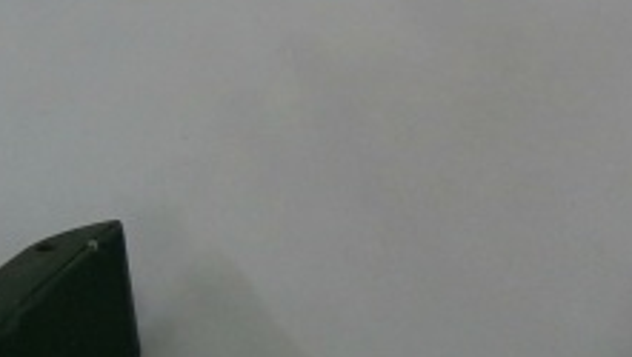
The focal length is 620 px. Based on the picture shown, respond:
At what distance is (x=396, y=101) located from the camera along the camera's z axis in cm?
11.7

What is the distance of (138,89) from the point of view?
0.405 feet

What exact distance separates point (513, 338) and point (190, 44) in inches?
3.27

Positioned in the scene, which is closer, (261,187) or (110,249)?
(110,249)

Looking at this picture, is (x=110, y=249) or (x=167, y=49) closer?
(x=110, y=249)

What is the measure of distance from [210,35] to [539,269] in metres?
0.078

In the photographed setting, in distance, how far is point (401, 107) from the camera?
0.381ft

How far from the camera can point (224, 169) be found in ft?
0.372

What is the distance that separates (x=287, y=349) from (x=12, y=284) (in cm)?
4.1

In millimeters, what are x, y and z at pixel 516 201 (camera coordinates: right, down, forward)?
(35, 4, 105)

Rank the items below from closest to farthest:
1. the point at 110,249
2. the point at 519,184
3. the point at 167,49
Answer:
the point at 110,249, the point at 519,184, the point at 167,49

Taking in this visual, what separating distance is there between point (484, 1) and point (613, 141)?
0.131ft

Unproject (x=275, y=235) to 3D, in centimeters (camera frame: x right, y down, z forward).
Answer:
(-0.6, 1.0, 10.6)

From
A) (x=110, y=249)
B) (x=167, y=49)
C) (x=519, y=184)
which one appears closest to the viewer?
(x=110, y=249)

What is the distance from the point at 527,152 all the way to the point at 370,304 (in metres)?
0.040

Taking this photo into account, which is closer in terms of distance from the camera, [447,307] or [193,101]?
[447,307]

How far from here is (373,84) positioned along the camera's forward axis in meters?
0.119

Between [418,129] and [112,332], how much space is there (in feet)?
0.203

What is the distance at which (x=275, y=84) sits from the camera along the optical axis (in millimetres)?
121

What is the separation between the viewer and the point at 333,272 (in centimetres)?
10.2

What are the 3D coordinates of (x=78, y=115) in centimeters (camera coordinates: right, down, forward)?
(-4.4, -1.2, 12.2)

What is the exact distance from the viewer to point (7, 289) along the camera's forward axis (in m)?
0.069

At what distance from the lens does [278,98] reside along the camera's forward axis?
0.120 m
